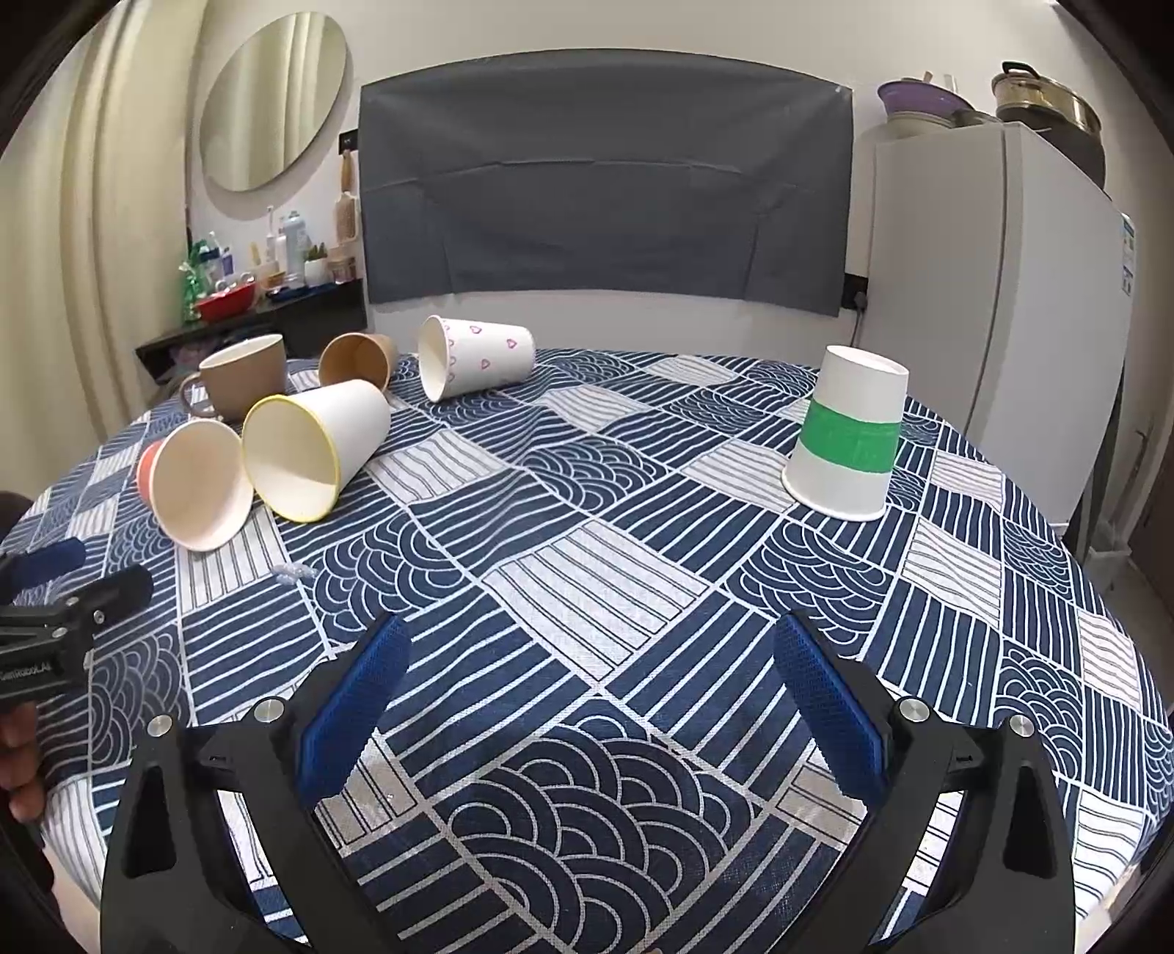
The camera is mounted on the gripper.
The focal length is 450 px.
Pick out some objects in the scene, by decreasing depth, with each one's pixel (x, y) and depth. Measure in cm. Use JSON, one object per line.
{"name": "brown paper cup", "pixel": [372, 358], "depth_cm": 38.4}
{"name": "white heart-patterned paper cup", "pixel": [456, 357], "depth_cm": 34.6}
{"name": "brown mug", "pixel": [235, 377], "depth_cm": 33.0}
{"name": "white yellow-rimmed paper cup", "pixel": [300, 451], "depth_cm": 23.5}
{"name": "white yellow-rimmed paper cup", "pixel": [841, 462], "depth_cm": 23.0}

